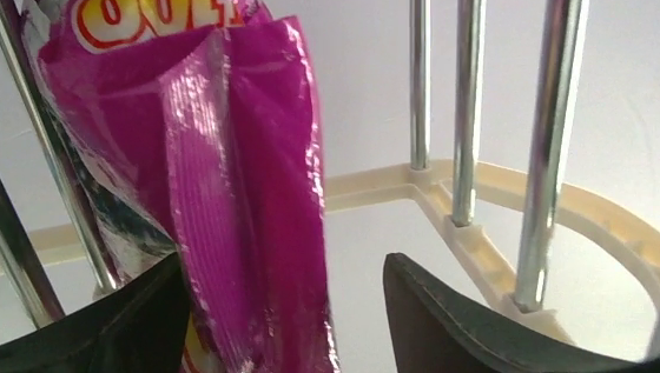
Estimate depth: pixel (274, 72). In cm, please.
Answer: 9.7 cm
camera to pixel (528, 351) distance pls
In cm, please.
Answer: 7.5 cm
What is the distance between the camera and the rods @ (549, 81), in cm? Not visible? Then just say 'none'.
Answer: 15.0 cm
